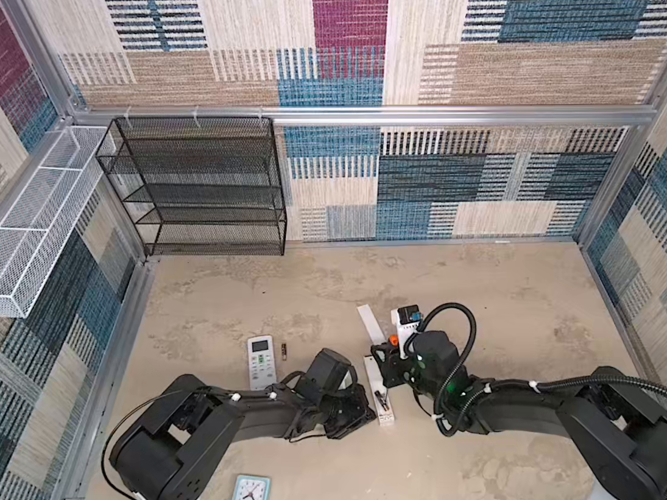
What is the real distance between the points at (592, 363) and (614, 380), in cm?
55.5
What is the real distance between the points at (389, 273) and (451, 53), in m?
0.518
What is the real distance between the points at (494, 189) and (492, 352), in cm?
42.3
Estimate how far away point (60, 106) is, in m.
0.922
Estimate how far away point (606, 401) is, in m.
0.545
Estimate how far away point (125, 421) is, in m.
0.454
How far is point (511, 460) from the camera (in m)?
0.875
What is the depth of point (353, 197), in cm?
117.8
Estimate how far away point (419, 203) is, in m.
1.201
